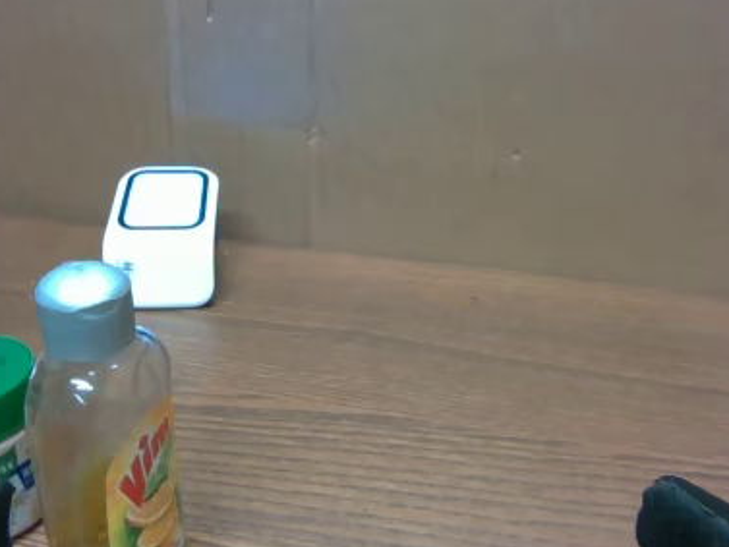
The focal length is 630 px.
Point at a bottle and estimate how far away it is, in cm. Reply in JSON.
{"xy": [99, 387], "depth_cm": 21.4}
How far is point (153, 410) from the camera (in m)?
0.23
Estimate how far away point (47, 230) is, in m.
0.68
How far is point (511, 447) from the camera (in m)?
0.38
